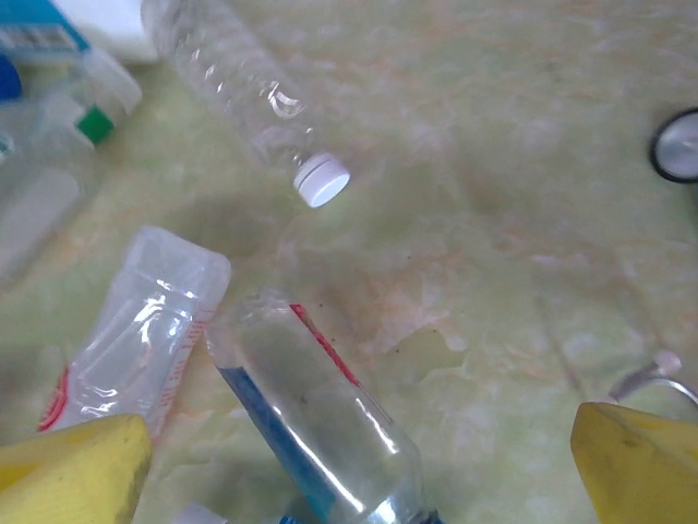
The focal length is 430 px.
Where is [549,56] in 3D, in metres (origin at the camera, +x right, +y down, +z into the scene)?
(0.143, -0.150, 0.305)

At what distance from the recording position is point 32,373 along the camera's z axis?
0.839 ft

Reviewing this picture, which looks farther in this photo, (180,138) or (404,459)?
(180,138)

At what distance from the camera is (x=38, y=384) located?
0.833ft

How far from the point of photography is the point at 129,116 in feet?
0.989

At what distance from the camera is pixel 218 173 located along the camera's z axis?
0.288 metres

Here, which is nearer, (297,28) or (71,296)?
(71,296)

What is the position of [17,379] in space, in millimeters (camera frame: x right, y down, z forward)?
(-203, 71, 255)

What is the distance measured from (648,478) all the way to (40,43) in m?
0.383

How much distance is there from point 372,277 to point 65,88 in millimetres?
220

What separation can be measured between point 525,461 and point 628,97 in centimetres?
25.3

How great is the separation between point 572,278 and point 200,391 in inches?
9.29

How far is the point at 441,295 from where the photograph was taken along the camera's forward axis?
10.29 inches

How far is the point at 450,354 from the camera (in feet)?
0.827

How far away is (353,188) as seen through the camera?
28.2cm

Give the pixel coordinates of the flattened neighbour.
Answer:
(142, 328)

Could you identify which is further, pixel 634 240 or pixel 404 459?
pixel 634 240

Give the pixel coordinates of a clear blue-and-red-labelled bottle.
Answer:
[316,426]

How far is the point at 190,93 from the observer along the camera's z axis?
30.6 centimetres
